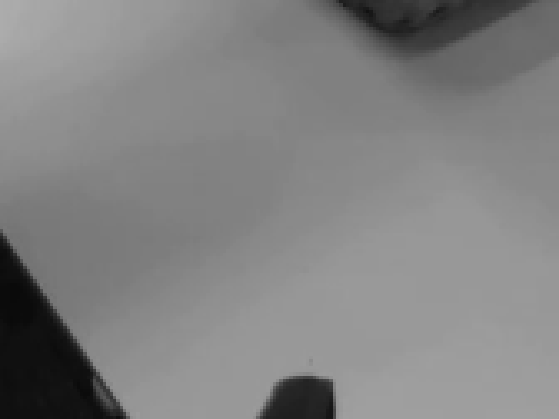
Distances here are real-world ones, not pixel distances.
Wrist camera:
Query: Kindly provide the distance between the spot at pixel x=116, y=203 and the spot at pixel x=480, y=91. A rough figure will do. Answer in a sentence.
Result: The distance from the spot at pixel x=116, y=203 to the spot at pixel x=480, y=91 is 0.21 m.
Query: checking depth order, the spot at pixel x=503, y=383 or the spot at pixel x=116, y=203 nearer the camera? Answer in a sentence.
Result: Between the spot at pixel x=503, y=383 and the spot at pixel x=116, y=203, the lens is nearest to the spot at pixel x=503, y=383.
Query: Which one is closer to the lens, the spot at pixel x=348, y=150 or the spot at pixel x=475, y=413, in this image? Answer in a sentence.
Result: Of the spot at pixel x=348, y=150 and the spot at pixel x=475, y=413, the shallower in depth is the spot at pixel x=475, y=413.
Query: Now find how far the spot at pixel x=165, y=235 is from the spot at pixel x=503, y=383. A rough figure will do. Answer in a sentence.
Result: From the spot at pixel x=503, y=383 to the spot at pixel x=165, y=235 it is 0.18 m.
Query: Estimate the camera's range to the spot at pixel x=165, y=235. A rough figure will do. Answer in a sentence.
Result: Measured from the camera, the spot at pixel x=165, y=235 is 0.51 m away.
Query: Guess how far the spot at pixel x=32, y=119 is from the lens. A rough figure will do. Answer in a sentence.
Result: The depth of the spot at pixel x=32, y=119 is 0.57 m.
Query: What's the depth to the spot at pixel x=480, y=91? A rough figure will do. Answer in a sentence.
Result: The spot at pixel x=480, y=91 has a depth from the camera of 0.55 m.
